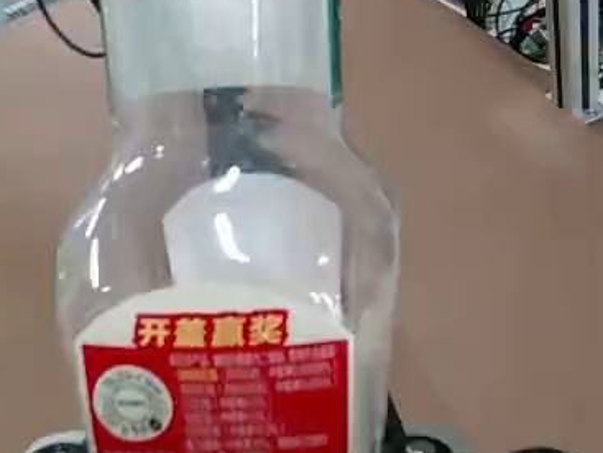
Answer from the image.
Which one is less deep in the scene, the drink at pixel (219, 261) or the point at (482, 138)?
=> The drink at pixel (219, 261)
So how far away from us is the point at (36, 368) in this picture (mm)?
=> 706 mm
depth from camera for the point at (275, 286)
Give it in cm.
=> 9.6 cm
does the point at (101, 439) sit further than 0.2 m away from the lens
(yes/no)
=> No
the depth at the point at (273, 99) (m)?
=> 0.103 m
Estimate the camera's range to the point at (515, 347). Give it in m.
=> 0.560 m
